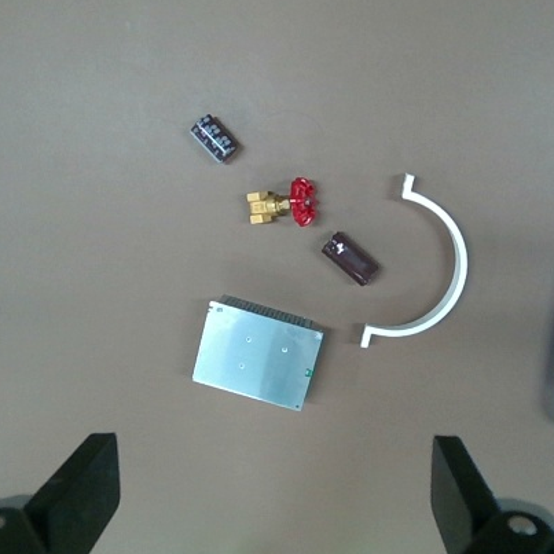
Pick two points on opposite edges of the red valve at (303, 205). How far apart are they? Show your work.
Actual span ≈ 5.2 cm
Endpoints: (300, 177), (306, 226)
Span in pixels = sqrt((306 - 300)^2 + (226 - 177)^2) = 49 px
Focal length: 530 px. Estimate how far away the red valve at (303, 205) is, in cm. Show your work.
Distance from the camera = focal length * actual span / span in pixels = 530 * 5.2 / 49 = 56.2 cm
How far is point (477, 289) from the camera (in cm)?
60.3
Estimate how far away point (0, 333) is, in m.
0.653
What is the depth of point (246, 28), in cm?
56.9
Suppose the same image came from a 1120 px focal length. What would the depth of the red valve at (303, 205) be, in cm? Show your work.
Distance from the camera = focal length * actual span / span in pixels = 1120 * 5.2 / 49 = 118.9 cm
